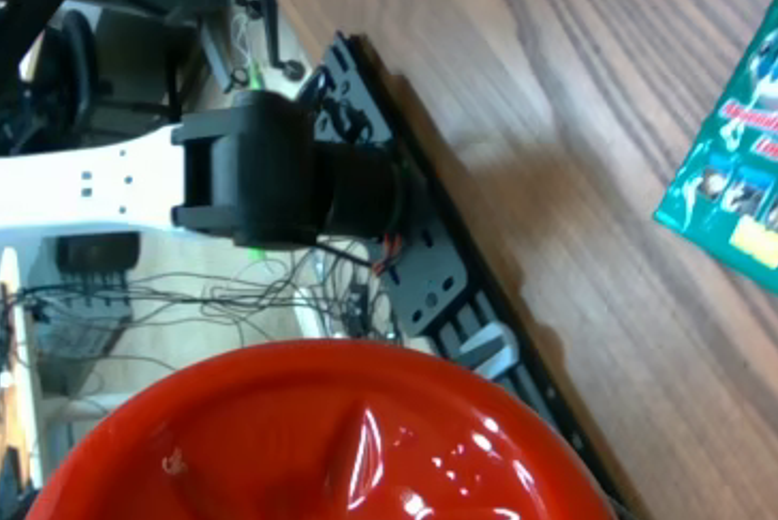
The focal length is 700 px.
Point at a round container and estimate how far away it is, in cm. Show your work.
Pixel: (321, 493)
Edge pixels: (43, 490), (597, 490)
Size in pixels = 597 - 43 = 554 px
Actual size ≈ 6.0 cm
Depth = focal length × actual size / size in pixels = 700 × 6.0 / 554 = 7.6 cm
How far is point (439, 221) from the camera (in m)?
0.44
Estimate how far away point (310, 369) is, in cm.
8.4
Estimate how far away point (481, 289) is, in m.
0.42
